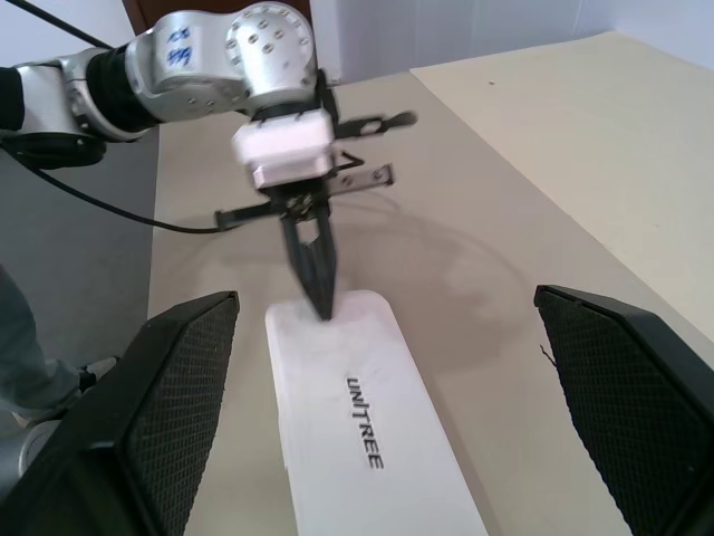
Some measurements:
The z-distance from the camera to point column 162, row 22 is 28.0cm.
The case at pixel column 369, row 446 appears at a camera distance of 26.2cm.
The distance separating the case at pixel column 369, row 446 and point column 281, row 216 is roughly 15.3cm.
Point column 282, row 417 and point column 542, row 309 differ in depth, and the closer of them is point column 542, row 309.
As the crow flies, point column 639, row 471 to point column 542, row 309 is 4.0cm.
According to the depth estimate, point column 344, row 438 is 26.7cm from the camera.
